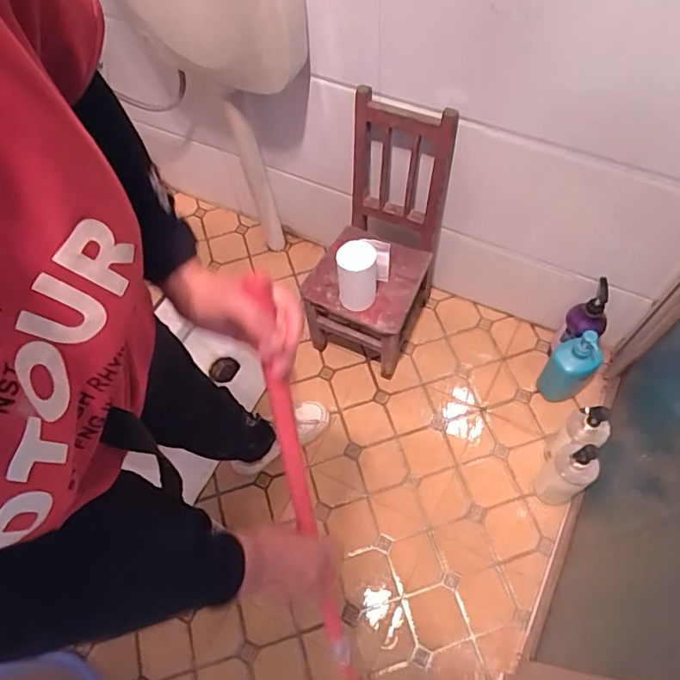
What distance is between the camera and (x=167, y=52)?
1019 mm

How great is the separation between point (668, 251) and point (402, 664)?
3.090ft

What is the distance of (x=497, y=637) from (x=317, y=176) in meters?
1.076

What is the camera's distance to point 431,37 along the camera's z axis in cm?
100.6

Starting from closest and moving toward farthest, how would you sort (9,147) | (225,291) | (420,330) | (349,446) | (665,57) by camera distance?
(9,147), (225,291), (665,57), (349,446), (420,330)

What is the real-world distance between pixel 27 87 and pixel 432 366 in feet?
3.942

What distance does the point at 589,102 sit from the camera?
99.3cm

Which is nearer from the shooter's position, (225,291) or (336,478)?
(225,291)

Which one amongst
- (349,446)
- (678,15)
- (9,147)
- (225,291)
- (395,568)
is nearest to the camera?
(9,147)

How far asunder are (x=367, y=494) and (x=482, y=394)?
38.3 cm

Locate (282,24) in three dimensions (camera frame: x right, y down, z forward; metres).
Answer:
(-0.091, -0.501, 0.849)

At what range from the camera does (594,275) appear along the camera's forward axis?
3.781ft

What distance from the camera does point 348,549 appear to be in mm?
1137

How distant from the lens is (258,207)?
1.535 meters

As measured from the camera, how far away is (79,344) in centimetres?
31.4

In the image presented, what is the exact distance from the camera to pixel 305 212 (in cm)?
147.0

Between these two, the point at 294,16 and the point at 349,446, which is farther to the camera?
the point at 349,446

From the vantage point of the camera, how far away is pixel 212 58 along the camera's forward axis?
38.41 inches

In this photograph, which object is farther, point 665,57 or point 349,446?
point 349,446

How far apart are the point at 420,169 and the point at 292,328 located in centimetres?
76.9

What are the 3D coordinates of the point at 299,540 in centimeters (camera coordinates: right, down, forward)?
(-4.1, 20.4, 54.2)

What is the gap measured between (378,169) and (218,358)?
723mm

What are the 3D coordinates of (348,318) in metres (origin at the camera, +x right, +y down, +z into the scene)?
(0.018, -0.047, 1.193)
